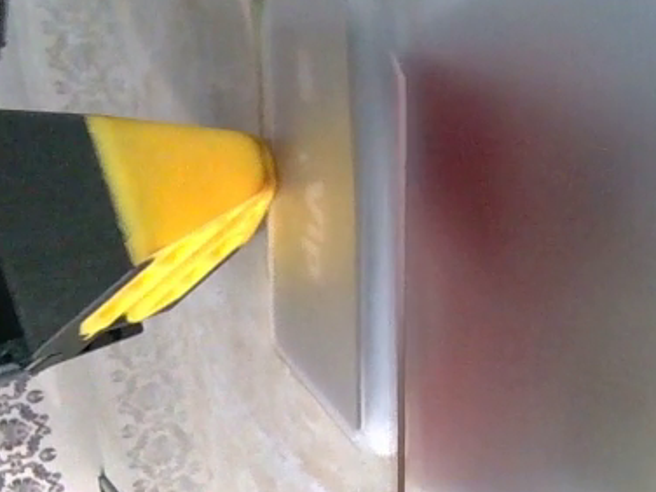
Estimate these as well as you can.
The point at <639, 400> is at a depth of 8.8 cm.
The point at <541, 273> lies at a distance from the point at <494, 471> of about 4.0 cm.
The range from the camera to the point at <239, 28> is 20.4 cm.
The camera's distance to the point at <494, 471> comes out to 11.9 cm.
